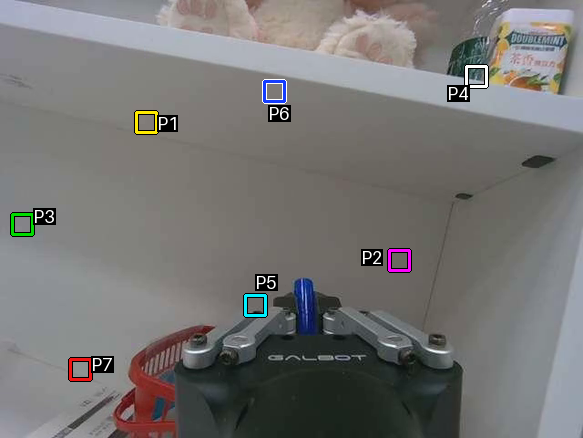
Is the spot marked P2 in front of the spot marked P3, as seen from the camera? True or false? true
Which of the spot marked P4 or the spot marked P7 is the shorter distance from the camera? spot marked P4
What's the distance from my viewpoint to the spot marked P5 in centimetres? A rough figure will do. 43
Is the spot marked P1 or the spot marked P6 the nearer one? spot marked P6
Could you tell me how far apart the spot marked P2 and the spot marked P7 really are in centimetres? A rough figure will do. 43
